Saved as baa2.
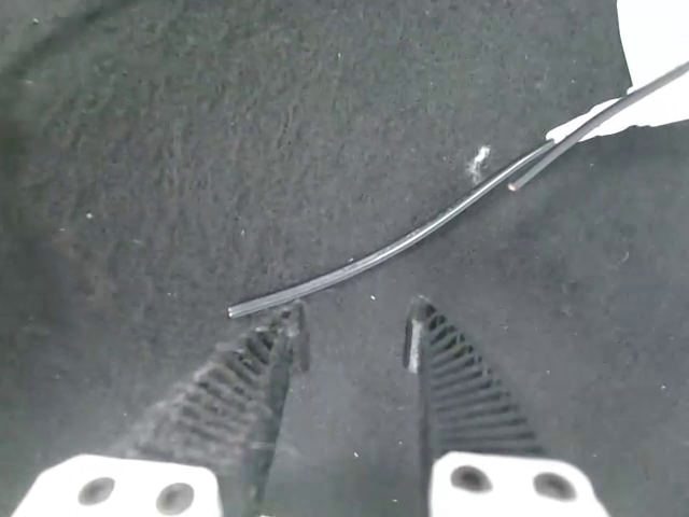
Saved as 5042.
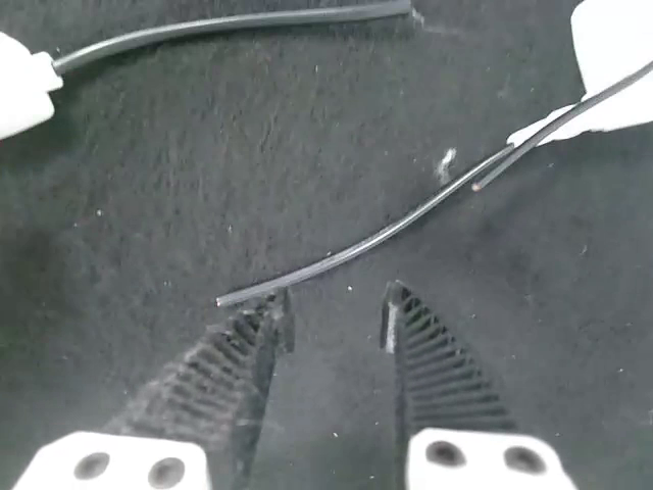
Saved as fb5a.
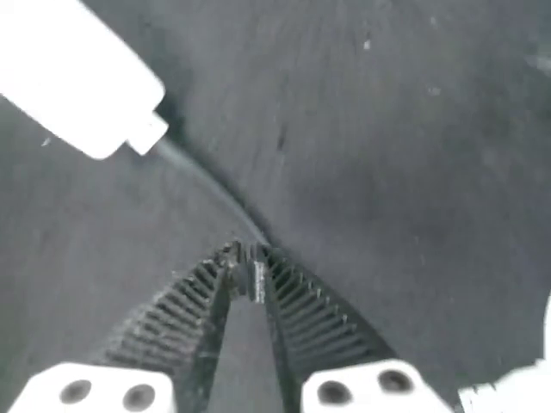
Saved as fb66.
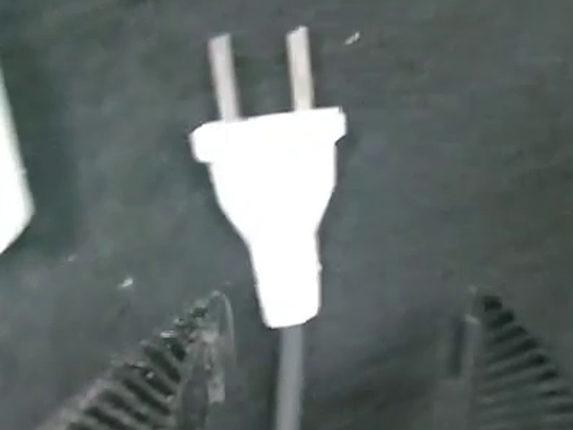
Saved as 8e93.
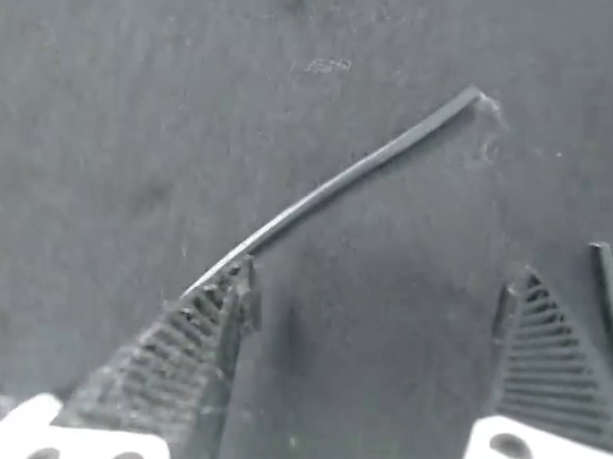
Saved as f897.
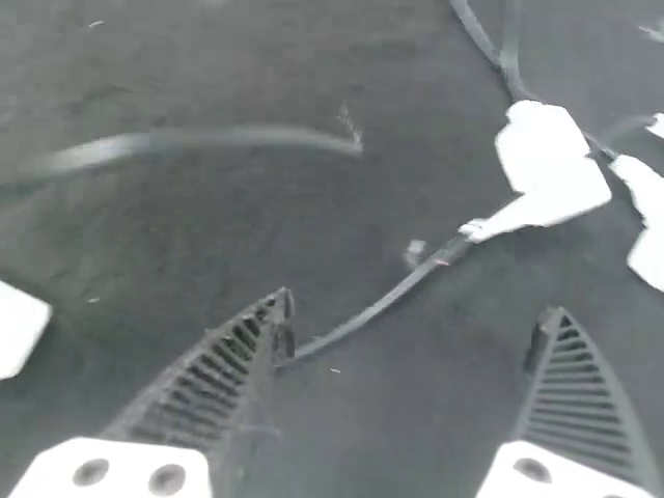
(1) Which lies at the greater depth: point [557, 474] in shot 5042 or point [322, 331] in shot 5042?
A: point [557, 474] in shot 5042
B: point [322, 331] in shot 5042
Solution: B
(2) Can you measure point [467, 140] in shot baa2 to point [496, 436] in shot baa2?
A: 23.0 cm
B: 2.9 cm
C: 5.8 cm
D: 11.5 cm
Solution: D
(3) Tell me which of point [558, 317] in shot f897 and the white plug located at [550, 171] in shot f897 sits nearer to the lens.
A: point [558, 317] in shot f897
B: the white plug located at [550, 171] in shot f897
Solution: A
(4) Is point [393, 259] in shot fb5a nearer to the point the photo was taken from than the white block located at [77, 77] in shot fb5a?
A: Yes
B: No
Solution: B
